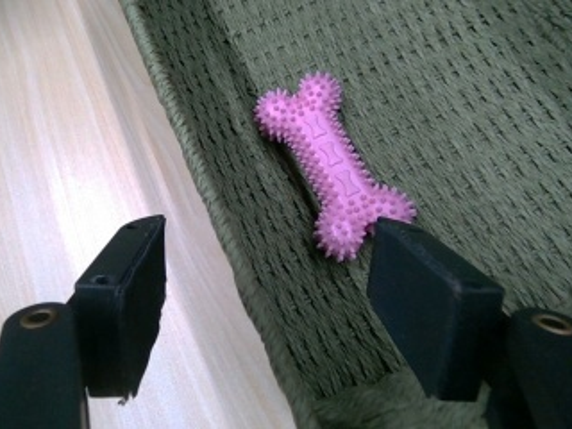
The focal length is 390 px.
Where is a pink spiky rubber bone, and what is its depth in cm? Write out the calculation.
Pixel: (297, 120)
Edges: (281, 90), (369, 231)
Span in the image = √((369 - 281)² + (231 - 90)²) = 166 px
Physical span ≈ 10.4 cm
Depth = focal length · physical span / span in the image = 390 · 10.4 / 166 = 24.4 cm
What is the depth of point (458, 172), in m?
0.248
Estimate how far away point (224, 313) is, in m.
0.245
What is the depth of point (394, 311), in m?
0.088
